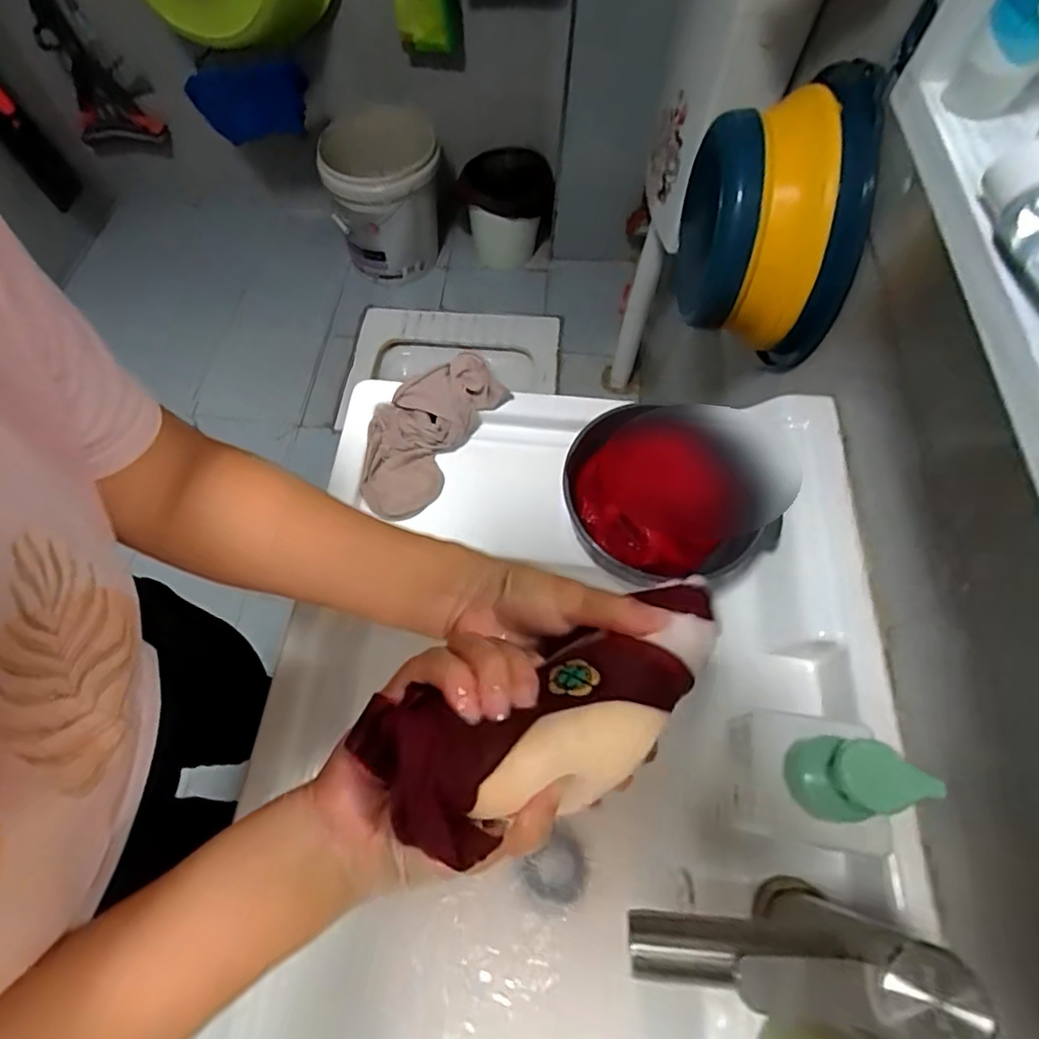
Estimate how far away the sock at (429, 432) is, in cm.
58.9
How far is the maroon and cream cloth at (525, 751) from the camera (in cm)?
26.0
